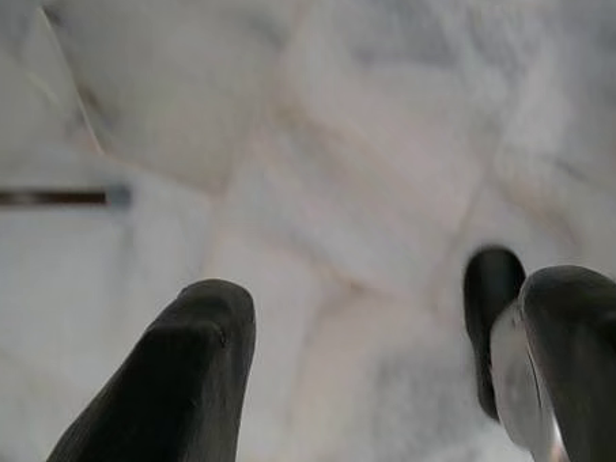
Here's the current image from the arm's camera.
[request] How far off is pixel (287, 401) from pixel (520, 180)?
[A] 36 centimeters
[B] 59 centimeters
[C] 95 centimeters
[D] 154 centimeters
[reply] A
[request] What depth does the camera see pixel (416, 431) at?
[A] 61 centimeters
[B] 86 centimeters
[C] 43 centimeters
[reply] A
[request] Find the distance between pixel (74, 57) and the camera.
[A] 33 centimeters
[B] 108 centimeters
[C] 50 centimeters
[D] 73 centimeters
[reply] D
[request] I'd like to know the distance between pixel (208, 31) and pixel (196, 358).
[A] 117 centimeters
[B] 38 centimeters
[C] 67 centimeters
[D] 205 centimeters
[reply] C
